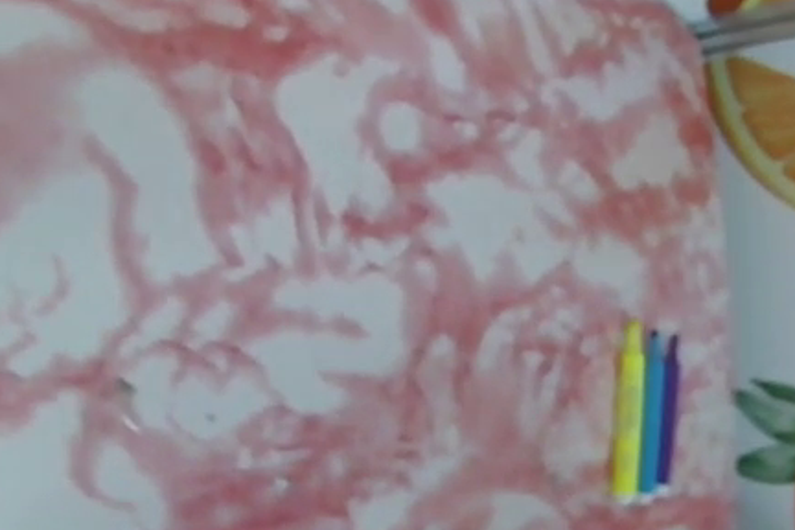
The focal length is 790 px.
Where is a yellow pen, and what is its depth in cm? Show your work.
Location: (633, 357)
Endpoints: (624, 501), (633, 321)
Apparent span = sqrt((633 - 624)^2 + (501 - 321)^2) = 180 px
Real span: about 11.9 cm
Depth = focal length * real span / apparent span = 790 * 11.9 / 180 = 52.2 cm
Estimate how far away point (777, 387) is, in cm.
74.7
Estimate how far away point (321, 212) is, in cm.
30.5
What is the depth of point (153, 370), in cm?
24.1
